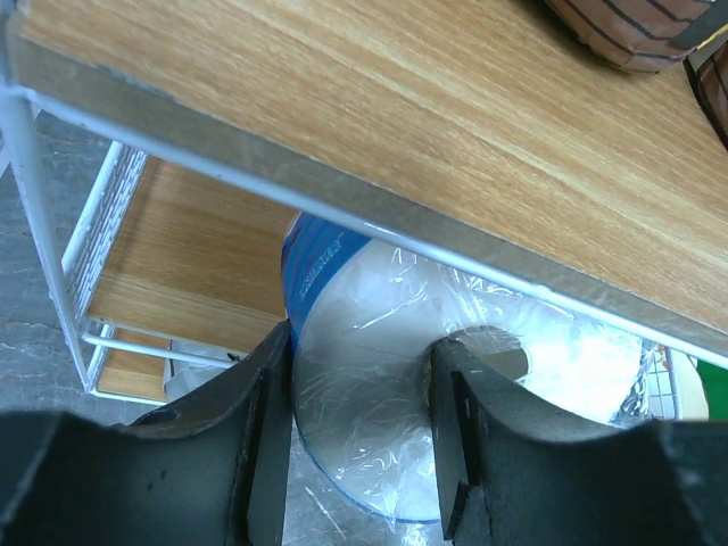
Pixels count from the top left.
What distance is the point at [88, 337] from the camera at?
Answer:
19.1 cm
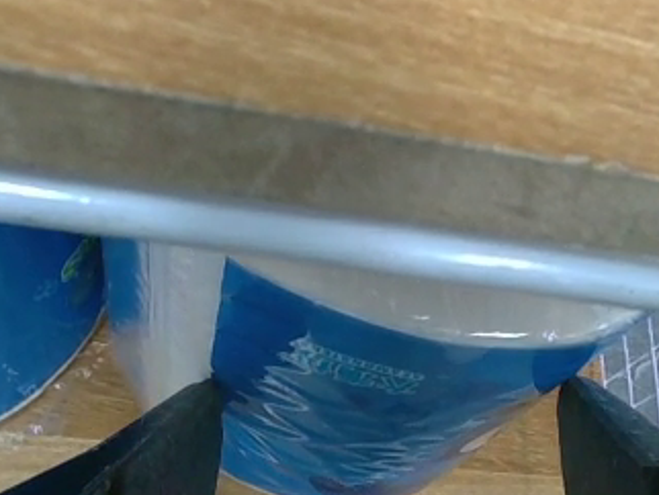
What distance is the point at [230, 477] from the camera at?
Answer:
19.1 cm
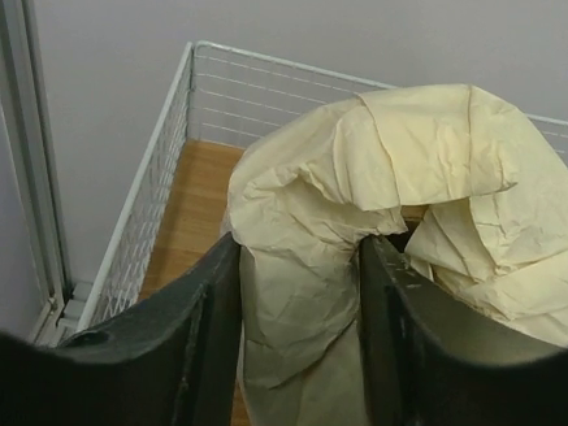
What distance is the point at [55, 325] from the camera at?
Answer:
70.6 cm
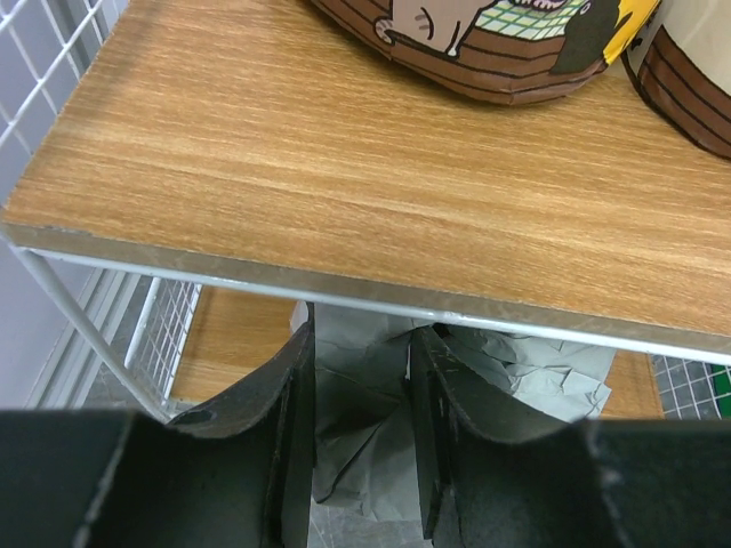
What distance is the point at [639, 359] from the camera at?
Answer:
29.0 cm
